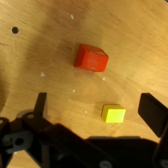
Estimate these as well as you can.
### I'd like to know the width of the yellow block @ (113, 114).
1.7 in.

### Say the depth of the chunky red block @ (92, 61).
10.0 in.

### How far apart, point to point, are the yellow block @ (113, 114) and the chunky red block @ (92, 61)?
4.6 in.

